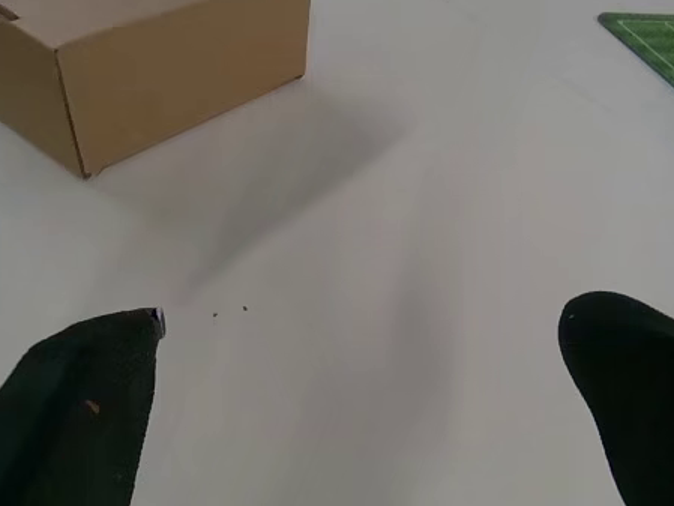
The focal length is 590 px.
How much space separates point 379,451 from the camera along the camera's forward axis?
0.190 m

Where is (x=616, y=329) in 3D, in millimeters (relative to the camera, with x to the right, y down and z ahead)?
(40, 11, 84)

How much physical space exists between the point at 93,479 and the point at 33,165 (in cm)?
25.2

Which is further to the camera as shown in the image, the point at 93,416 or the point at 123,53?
the point at 123,53

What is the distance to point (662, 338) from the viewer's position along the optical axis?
7.4cm

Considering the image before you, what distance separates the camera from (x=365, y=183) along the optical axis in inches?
11.85

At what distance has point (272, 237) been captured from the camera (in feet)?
0.862

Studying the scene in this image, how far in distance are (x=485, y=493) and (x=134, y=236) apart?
175 mm

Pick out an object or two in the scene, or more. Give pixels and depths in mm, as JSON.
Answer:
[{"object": "box", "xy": [111, 36], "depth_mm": 245}]

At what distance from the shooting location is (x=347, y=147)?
324mm

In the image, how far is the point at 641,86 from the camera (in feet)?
1.394

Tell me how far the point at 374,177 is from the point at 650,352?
238mm

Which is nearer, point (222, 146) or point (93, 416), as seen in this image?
point (93, 416)

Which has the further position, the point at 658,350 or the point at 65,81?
the point at 65,81

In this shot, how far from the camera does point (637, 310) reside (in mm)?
86

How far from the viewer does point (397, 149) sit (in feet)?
1.077

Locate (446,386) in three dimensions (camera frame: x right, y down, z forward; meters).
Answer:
(0.040, 0.048, 0.211)
